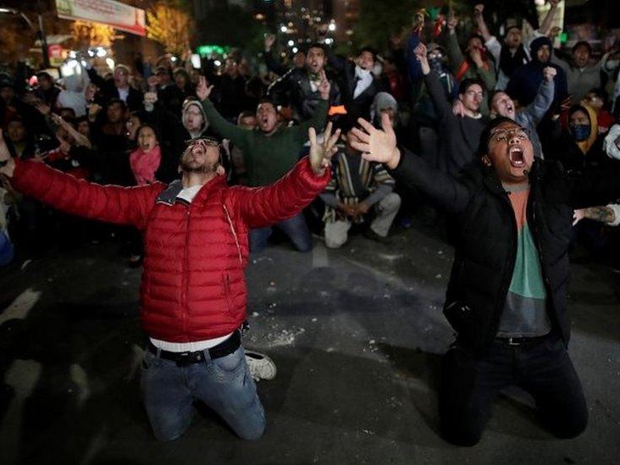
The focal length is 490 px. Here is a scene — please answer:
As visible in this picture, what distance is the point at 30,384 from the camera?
12.8ft

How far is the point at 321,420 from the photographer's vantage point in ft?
10.9

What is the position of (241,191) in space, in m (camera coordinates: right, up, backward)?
(-0.41, 0.24, -2.95)

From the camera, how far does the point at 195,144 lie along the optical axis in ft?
10.0

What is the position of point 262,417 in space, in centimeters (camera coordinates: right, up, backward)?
(-30, -117, -312)

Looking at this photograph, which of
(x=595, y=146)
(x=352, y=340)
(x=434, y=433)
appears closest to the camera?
(x=434, y=433)

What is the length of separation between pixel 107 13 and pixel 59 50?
8.53 meters

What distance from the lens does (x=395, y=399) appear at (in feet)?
11.4

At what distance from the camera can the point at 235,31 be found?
59.1 m

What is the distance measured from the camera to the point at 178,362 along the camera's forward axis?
2862 mm

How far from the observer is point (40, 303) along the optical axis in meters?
5.30

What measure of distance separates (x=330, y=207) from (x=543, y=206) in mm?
4084

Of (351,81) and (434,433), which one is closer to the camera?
(434,433)

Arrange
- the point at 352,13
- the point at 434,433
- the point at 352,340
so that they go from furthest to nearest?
the point at 352,13 → the point at 352,340 → the point at 434,433

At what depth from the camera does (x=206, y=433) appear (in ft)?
10.6

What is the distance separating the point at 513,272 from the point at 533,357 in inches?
20.8

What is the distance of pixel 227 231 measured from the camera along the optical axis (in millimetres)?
2840

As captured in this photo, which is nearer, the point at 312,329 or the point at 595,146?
the point at 312,329

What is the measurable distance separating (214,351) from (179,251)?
611 millimetres

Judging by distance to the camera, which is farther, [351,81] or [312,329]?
[351,81]

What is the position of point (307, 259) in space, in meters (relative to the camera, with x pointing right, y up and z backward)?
(-0.03, -0.34, -6.13)

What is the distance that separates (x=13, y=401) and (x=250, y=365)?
69.1 inches

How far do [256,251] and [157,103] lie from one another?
357 centimetres
